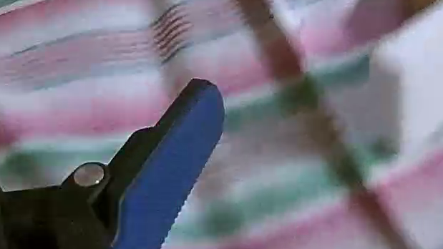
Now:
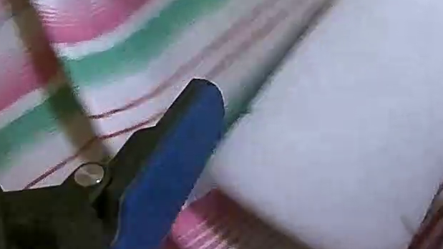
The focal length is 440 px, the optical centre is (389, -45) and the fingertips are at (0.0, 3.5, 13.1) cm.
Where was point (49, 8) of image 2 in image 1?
[293, 28]
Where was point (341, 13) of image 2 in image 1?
out of view
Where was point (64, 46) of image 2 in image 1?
[308, 56]
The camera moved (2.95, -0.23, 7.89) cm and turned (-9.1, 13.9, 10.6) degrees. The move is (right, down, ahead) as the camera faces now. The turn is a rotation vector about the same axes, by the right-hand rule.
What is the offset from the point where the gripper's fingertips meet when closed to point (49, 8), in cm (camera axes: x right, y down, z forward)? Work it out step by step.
Match in image 1: (293, 28)
Lens distortion: too large to triangulate
Depth ≈ 12.6 cm
Right of the camera ≈ -12.5 cm
Down from the camera ≈ 1.9 cm
Offset = (right, down, depth) − fingertips = (-12.5, 1.9, 12.6) − (0.0, 3.5, 13.1) = (-12.5, -1.6, -0.5) cm
Between the fingers? no
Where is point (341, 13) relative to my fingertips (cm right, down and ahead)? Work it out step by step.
Match in image 1: out of view, so can't triangulate
Depth ≈ 13.8 cm
Right of the camera = (x − centre x) × depth / focal length = (341 − 389) × 13.8 / 440 = -1.5 cm
Down from the camera = (y − centre y) × depth / focal length = (13 − (-45)) × 13.8 / 440 = 1.8 cm
Offset = (right, down, depth) − fingertips = (-1.5, 1.8, 13.8) − (0.0, 3.5, 13.1) = (-1.5, -1.7, 0.7) cm
Between the fingers? maybe
